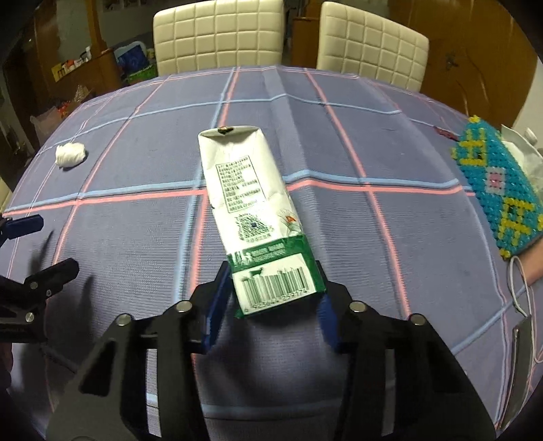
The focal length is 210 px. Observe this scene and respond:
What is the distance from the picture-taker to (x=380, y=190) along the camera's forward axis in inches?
6.98

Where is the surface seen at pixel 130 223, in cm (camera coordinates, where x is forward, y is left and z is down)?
(14.9, 12.0, 0.5)

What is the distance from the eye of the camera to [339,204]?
166 millimetres

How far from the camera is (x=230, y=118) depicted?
23.5 centimetres

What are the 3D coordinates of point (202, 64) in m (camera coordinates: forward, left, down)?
(0.488, 0.209, -0.468)

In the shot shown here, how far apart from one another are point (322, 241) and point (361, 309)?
7.3 cm

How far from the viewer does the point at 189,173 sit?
0.595 feet

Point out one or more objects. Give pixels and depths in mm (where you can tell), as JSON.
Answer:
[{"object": "wad", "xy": [70, 154]}, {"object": "tag", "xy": [523, 339]}, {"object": "checked tablecloth", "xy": [339, 237], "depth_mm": 149}]

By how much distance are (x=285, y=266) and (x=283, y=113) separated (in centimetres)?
21.6

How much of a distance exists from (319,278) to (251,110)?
23.4cm

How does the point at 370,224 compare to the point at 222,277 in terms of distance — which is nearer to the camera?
the point at 222,277

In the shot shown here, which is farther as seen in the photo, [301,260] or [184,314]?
[301,260]

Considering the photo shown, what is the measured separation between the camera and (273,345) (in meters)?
0.107

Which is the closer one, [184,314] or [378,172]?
[184,314]

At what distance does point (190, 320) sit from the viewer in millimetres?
71

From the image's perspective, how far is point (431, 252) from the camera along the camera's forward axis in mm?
141

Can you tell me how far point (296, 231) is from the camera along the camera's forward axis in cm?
9.9

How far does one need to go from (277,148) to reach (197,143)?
3.42 inches
